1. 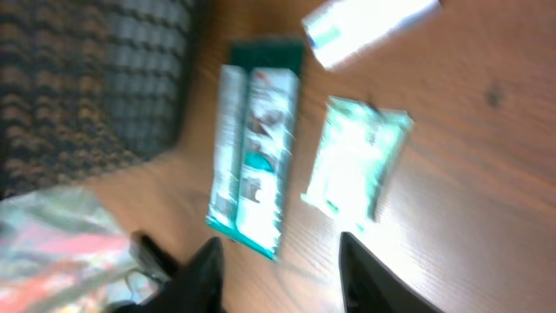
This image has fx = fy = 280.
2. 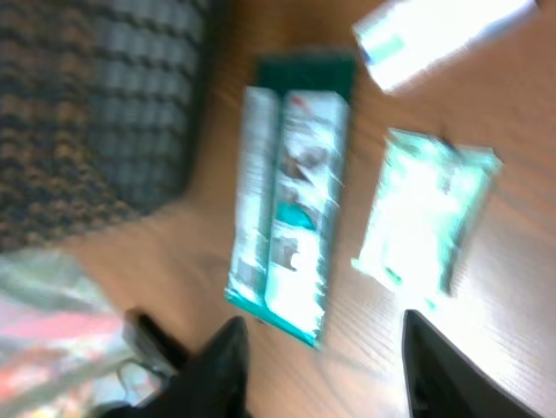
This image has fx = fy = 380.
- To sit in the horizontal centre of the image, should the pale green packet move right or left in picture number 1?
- Left.
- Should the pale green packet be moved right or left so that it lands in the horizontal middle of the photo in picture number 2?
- Left.
